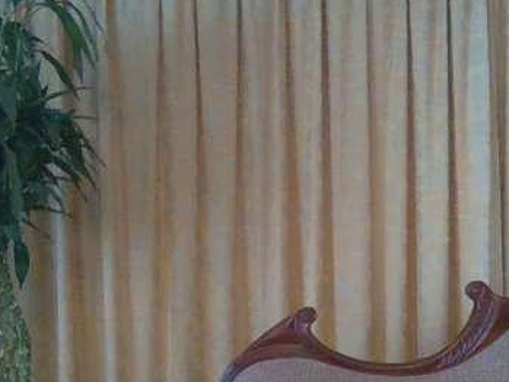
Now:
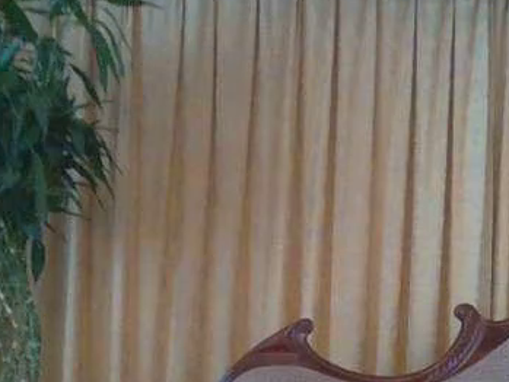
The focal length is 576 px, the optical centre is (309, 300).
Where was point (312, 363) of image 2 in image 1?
[318, 354]
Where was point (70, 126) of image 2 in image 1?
[43, 116]
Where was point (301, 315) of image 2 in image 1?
[303, 303]
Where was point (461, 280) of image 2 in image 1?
[471, 256]
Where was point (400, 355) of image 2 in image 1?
[410, 339]
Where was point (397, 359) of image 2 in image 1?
[407, 344]
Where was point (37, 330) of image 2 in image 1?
[25, 336]
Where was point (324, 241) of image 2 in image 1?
[323, 223]
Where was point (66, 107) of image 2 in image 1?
[37, 96]
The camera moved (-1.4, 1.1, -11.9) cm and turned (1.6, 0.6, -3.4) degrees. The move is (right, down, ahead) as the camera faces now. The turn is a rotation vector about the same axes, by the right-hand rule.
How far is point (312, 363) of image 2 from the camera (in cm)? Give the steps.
Match in image 1: (318, 354)
Lens distortion: small
Without the rotation = (318, 354) rotated by (-1.6, -0.6, 3.4) degrees = (308, 371)
Parallax in y = 371 − 363 = 8 px, too small to triangulate
Estimated depth ≈ 195.7 cm
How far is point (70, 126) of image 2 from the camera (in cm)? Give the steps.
Match in image 1: (43, 116)
Lens distortion: small
Without the rotation = (43, 116) rotated by (-1.6, -0.6, 3.4) degrees = (49, 117)
Parallax in x = 49 − 70 = -21 px
Pixels from centre = 49 − 309 = -260 px
Depth = (focal length × move right − pixels from centre × move ahead) / parallax = (576 × (-1.4) − (-260) × (-11.9)) / (-21) = (-806.4 − 3094) / (-21) = -3900.4 / (-21) = 185.7 cm
